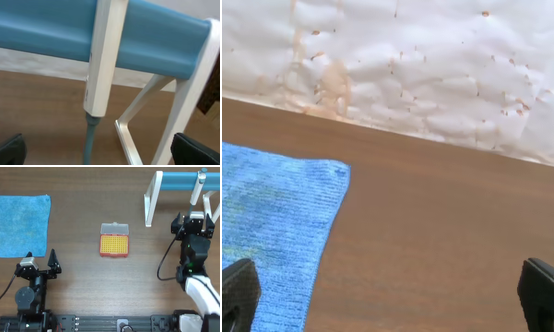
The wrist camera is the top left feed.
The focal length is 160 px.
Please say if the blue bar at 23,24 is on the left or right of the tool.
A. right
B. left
B.
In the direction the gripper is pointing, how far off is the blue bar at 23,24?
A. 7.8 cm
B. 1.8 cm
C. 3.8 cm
A.
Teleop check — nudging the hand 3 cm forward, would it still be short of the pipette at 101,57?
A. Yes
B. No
A.
